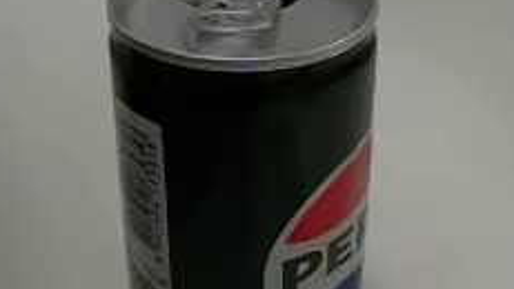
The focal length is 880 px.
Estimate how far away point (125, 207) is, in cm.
17.8
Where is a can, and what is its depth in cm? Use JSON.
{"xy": [248, 201], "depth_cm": 15.8}
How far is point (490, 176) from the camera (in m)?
0.287
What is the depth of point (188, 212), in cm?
16.1
